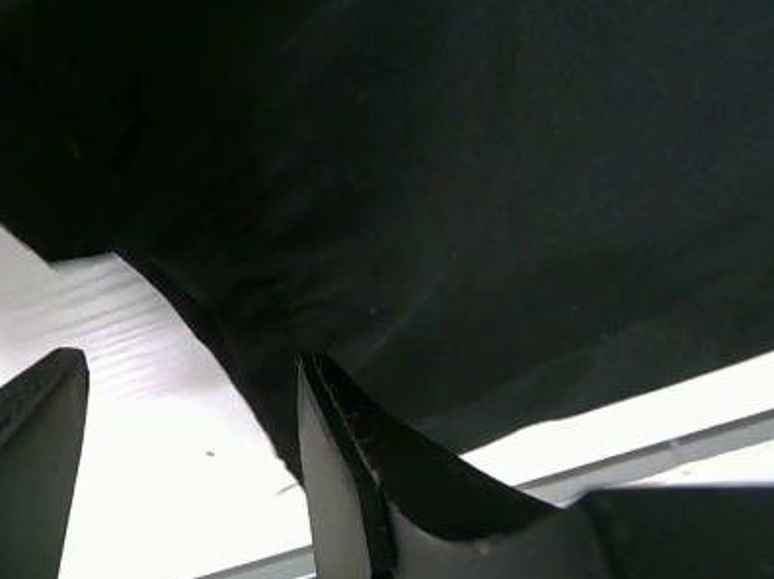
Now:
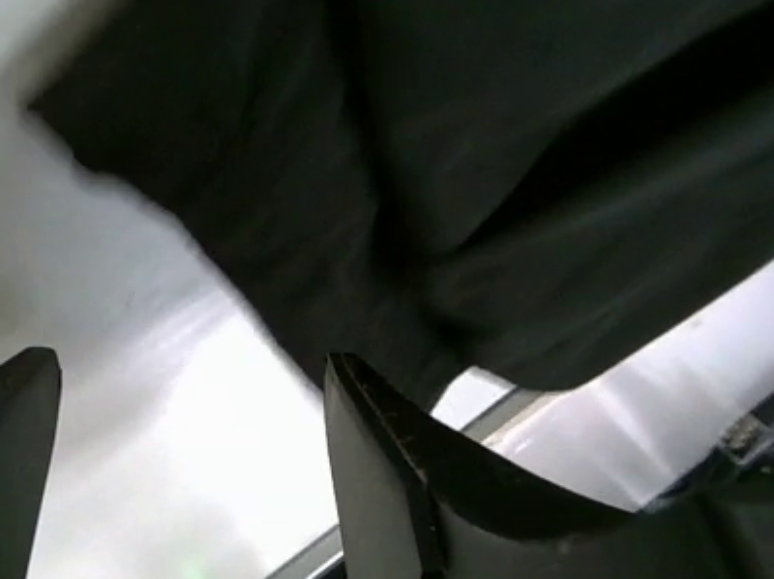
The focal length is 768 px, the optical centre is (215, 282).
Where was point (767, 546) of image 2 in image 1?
on the gripper
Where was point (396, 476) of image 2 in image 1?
on the gripper
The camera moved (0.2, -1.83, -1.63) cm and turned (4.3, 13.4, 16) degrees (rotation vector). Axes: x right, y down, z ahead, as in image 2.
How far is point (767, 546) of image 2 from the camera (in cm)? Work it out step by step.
Same point in image 1: it moves with the camera, so can't triangulate
Depth by eye ≈ 3.3 cm
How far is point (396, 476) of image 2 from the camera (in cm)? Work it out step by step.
Same point in image 1: it moves with the camera, so can't triangulate
Depth by eye ≈ 8.7 cm
